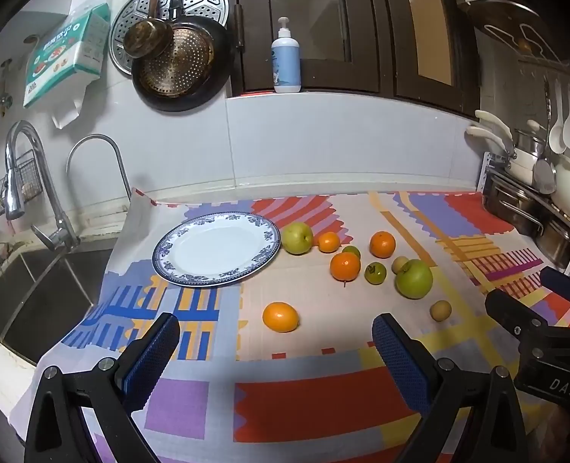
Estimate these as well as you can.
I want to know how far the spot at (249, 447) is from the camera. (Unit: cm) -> 12.5cm
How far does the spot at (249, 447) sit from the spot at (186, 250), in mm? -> 318mm
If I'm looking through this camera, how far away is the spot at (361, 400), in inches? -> 6.3in
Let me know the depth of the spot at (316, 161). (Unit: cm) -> 50.8cm
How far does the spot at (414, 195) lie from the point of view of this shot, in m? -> 0.530m
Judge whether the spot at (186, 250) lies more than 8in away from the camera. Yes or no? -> yes
